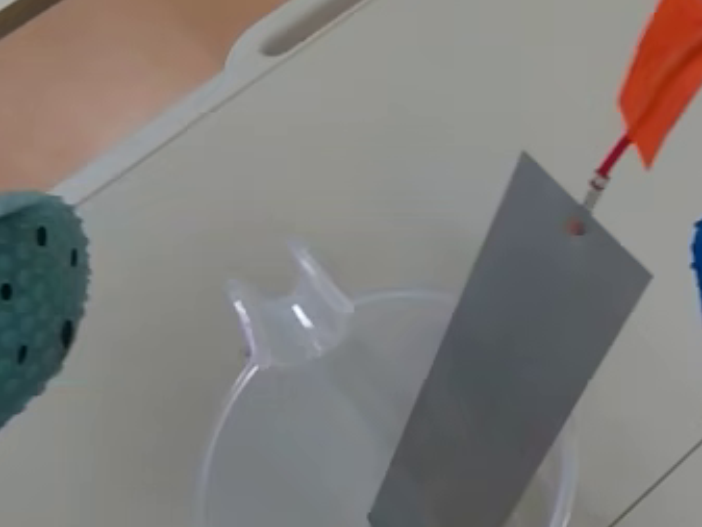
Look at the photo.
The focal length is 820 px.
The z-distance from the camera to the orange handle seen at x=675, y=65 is 0.13m.
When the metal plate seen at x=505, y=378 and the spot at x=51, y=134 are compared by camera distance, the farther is the spot at x=51, y=134.
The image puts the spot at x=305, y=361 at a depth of 0.23m.
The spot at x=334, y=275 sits 0.33m from the camera.
